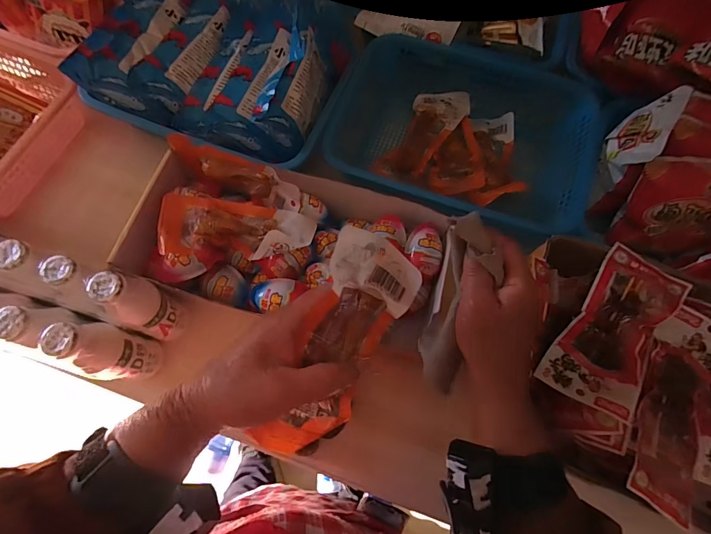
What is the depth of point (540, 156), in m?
0.511
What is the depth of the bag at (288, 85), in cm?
52.4
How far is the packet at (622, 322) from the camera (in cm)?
39.1
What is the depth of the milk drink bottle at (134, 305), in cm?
42.7
